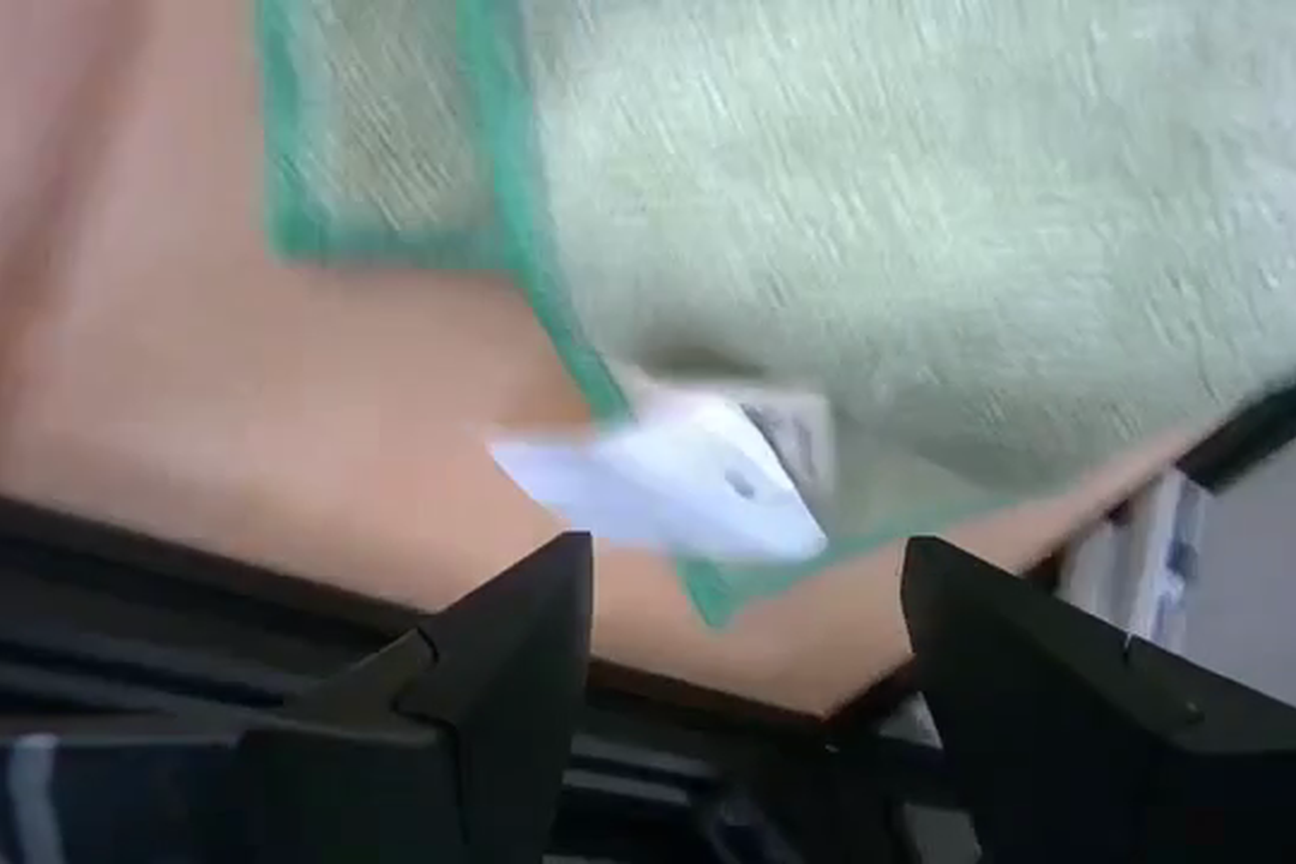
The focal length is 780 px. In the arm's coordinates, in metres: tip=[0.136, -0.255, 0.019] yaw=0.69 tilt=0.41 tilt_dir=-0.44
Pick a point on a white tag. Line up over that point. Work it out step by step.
White tag: at (666, 469)
Spot straight below the gripper: (733, 482)
Gap right in the picture ≈ -0.010 m
Gap up in the picture ≈ 0.000 m
Picture right, in the arm's axes = (cos(yaw), sin(yaw)) = (cos(0.69), sin(0.69)) = (0.771, 0.637)
Picture up, in the arm's axes = (-sin(yaw), cos(yaw)) = (-0.637, 0.771)
Move = gap right × picture right + gap up × picture up = -0.010 × (0.771, 0.637) + 0.000 × (-0.637, 0.771) = (-0.008, -0.006) m
Goal = tip + move = (0.136, -0.255) + (-0.008, -0.006) = (0.128, -0.261) m
Length of the move = √((-0.008)² + (-0.006)²) = 0.010 m
Already lined up (within 0.02 m)? 0.010 < 0.02, so yes
